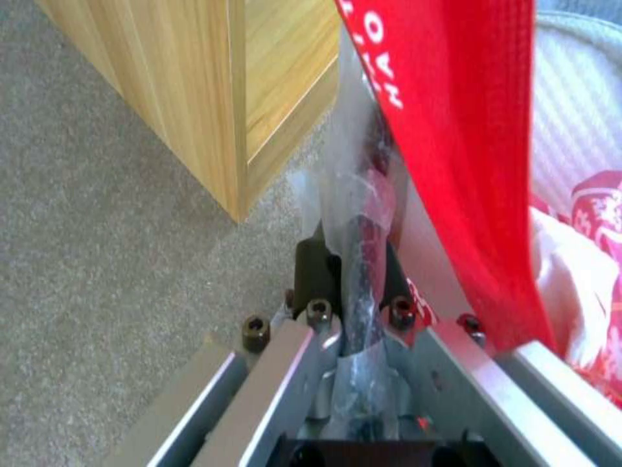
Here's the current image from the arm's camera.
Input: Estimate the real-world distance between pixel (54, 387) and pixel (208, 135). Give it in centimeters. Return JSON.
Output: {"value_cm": 24.8}
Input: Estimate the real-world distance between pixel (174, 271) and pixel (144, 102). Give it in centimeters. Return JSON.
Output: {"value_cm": 15.6}
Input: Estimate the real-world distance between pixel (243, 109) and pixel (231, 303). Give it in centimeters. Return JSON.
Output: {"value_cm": 17.7}
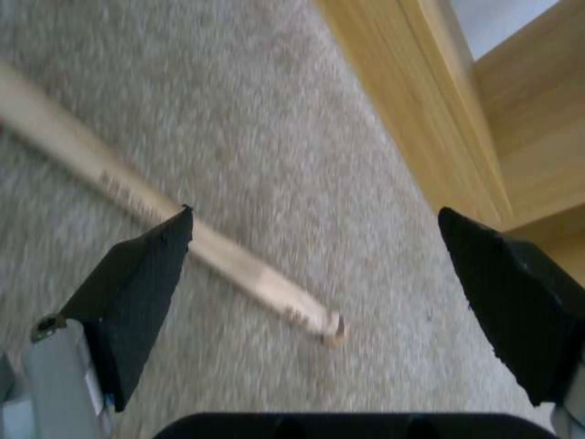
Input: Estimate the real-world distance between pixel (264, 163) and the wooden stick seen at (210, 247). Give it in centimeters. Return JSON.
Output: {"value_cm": 7.9}
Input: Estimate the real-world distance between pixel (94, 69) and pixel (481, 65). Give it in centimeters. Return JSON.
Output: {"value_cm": 74.4}
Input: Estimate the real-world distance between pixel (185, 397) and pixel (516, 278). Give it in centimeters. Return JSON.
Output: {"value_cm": 13.1}
